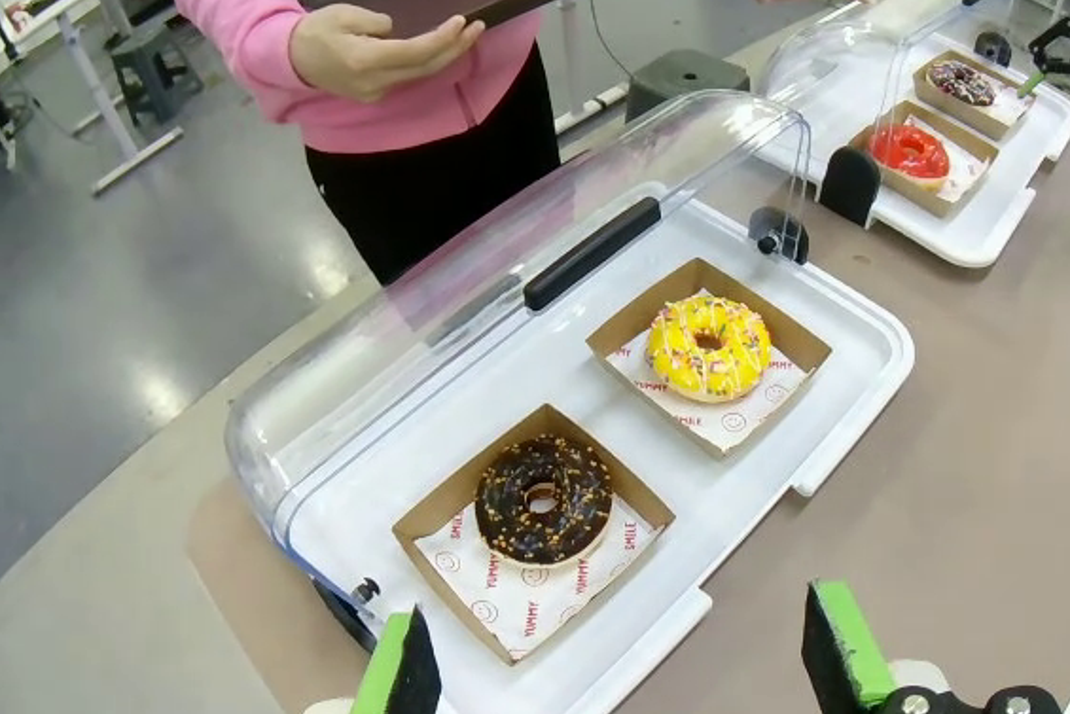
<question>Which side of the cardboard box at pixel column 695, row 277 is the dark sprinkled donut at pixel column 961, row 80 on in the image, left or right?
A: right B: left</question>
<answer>A</answer>
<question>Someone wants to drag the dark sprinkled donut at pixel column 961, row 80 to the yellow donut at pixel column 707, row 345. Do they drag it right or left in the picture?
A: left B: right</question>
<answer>A</answer>
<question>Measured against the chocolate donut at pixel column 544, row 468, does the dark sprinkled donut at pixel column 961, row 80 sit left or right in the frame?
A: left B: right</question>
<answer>B</answer>
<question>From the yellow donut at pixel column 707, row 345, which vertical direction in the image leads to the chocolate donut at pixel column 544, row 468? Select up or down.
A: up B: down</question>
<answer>B</answer>
